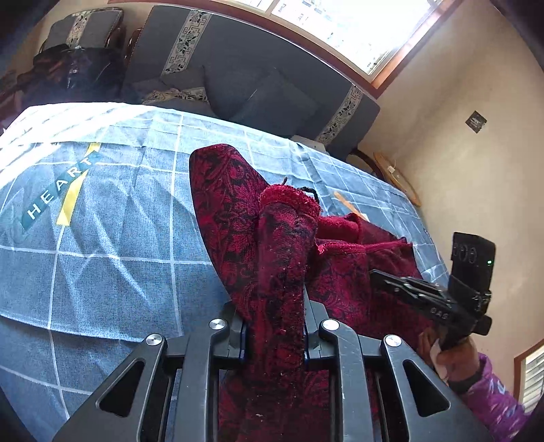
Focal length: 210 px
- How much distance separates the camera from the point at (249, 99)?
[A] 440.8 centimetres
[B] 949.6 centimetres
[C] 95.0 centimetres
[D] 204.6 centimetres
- [C] 95.0 centimetres
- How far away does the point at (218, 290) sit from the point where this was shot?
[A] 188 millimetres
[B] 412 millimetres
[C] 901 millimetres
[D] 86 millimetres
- [A] 188 millimetres
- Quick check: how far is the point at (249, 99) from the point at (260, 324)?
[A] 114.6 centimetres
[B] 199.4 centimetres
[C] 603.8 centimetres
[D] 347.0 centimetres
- [A] 114.6 centimetres
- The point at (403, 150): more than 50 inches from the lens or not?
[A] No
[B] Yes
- [B] Yes
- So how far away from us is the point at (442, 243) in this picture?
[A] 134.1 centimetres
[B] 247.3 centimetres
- [A] 134.1 centimetres
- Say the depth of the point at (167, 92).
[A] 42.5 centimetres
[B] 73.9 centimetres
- [B] 73.9 centimetres
